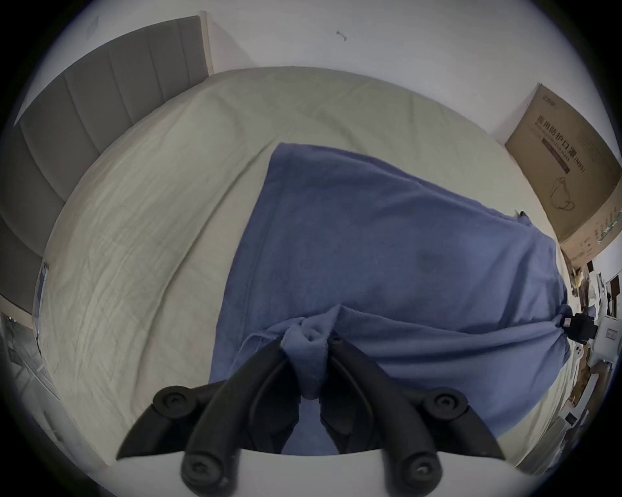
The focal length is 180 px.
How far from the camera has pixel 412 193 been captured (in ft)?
0.553

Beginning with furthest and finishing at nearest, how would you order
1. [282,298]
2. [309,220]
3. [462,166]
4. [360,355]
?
[462,166] > [309,220] > [282,298] > [360,355]

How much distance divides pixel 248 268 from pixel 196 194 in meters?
0.101

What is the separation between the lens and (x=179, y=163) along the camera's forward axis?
0.178m

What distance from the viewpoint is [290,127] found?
8.43 inches

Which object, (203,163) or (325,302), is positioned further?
(203,163)

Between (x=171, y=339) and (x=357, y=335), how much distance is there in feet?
0.446

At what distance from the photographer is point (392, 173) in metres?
0.184

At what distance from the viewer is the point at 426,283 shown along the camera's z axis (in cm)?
13.2

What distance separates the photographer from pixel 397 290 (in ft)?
0.421

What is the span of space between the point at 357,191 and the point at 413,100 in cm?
53.1

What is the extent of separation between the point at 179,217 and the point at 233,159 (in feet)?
0.287

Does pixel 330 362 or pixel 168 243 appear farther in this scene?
pixel 168 243

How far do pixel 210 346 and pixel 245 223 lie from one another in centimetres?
9.7

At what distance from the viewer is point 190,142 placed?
0.199 metres

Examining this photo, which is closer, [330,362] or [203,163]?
[330,362]

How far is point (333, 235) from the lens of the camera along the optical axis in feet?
0.473

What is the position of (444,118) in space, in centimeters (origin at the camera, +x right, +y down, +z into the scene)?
(39.3, -38.7, 35.6)

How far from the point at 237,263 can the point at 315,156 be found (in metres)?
0.140

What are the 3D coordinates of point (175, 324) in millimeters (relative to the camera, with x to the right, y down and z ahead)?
(-99, 55, 104)

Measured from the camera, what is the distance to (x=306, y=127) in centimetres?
21.7

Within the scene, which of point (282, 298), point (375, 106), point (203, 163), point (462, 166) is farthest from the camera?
point (375, 106)

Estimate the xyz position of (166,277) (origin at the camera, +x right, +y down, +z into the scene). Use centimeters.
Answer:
(-11.7, 2.3, 11.8)
